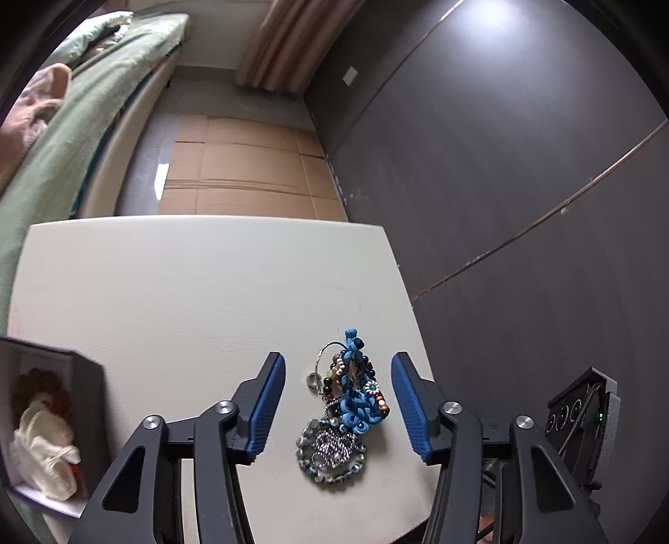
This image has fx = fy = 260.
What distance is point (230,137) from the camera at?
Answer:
85.9 centimetres
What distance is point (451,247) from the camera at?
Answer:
60.0 centimetres
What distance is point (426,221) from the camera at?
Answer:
65.8 centimetres
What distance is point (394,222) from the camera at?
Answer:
76.0 centimetres
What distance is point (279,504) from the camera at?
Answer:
14.7 centimetres
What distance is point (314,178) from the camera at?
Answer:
97.0 centimetres
